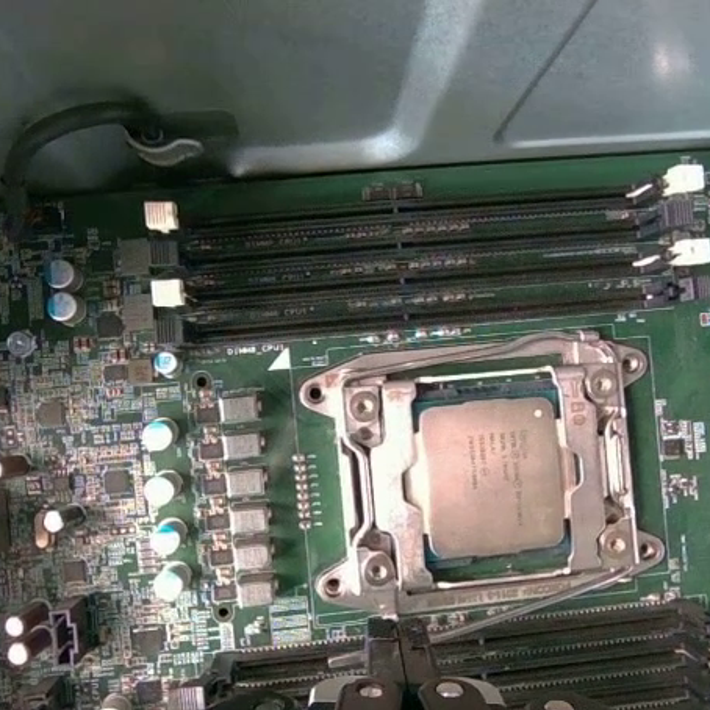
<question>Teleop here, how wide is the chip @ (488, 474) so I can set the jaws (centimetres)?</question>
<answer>About 3.8 cm.</answer>
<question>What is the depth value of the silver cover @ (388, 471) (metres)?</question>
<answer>About 0.173 m.</answer>
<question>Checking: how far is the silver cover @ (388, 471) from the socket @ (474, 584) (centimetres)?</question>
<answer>About 4.1 cm.</answer>
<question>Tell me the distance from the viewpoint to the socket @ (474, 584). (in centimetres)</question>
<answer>About 17.6 cm.</answer>
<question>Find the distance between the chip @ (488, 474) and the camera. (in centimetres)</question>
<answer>About 17.3 cm.</answer>
